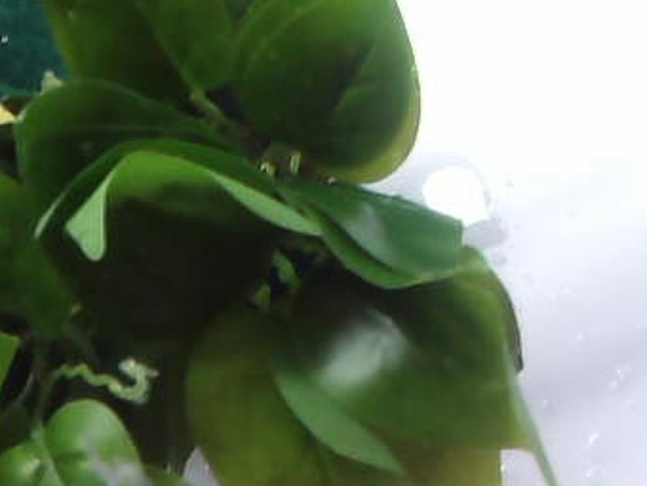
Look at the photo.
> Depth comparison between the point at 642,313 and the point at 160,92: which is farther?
The point at 642,313
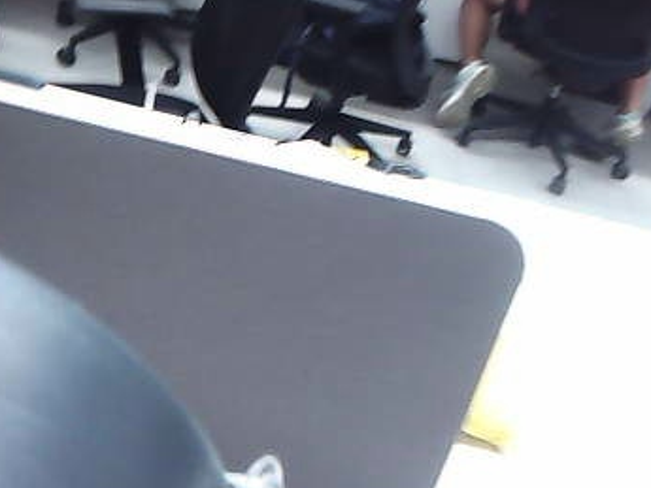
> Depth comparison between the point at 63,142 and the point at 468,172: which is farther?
The point at 468,172
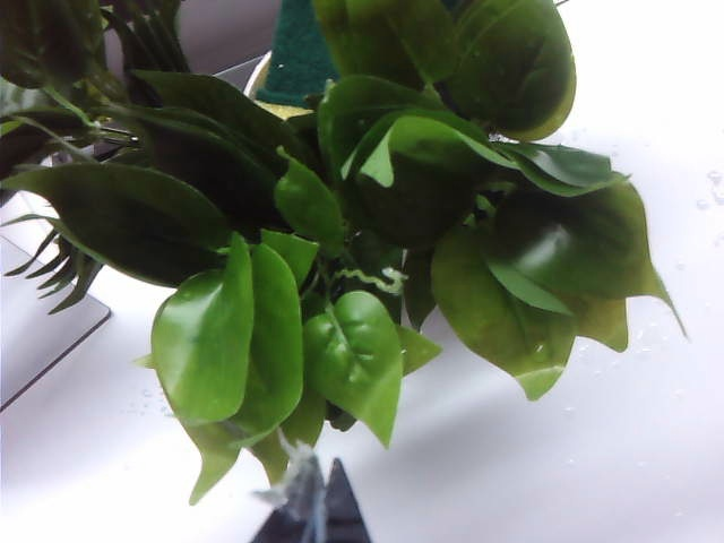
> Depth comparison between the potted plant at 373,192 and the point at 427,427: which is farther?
The point at 427,427
